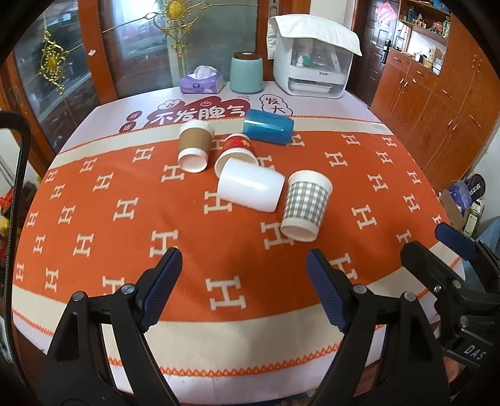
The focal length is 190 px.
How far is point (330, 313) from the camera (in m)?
0.076
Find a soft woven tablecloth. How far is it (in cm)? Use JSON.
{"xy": [125, 225], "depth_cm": 28.4}
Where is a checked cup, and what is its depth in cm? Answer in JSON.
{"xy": [305, 206], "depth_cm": 25.0}
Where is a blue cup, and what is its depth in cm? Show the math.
Location: (269, 126)
Endpoints: (243, 122), (292, 132)
Apparent size = sqrt((292 - 243)**2 + (132 - 122)**2) = 50 px
True size ~ 10.4 cm
Distance = focal length * true size / apparent size = 190 * 10.4 / 50 = 39.5 cm
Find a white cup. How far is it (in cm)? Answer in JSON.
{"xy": [251, 187], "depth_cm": 28.2}
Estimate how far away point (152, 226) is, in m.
0.286
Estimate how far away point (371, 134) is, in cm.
48.3
